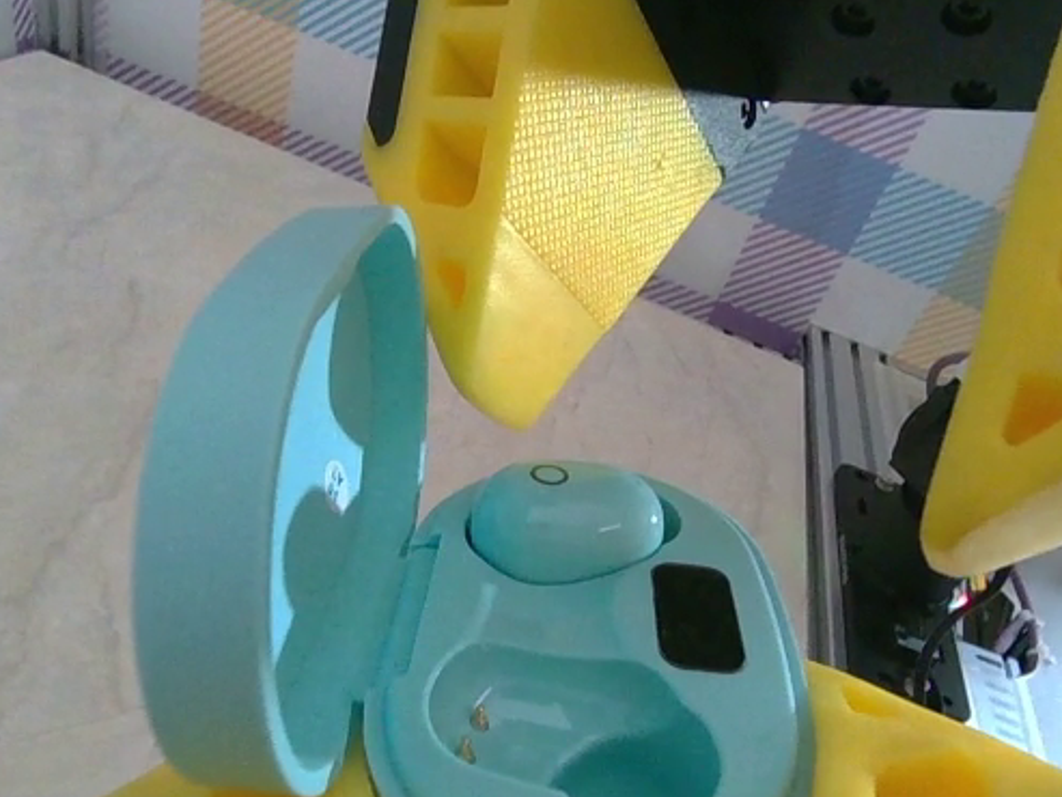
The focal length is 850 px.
**Question:** If a box is put right beside the lid on its right-hand side in the picture, is it horizontally closer to the earbud located at 550,522 than the lid is?
**Answer:** yes

**Question:** Between saying the lid is on the photo's right and saying it is on the photo's left, which is accurate, the second or the first?
**Answer:** the second

**Question:** Suppose you skip the earbud located at 550,522 except when it is nearer the camera than the lid. Do you skip the earbud located at 550,522?
**Answer:** yes

**Question:** Suppose a leash fixed at the camera lets a toy go as far as the earbud located at 550,522 at most. Could the toy get to the lid?
**Answer:** yes

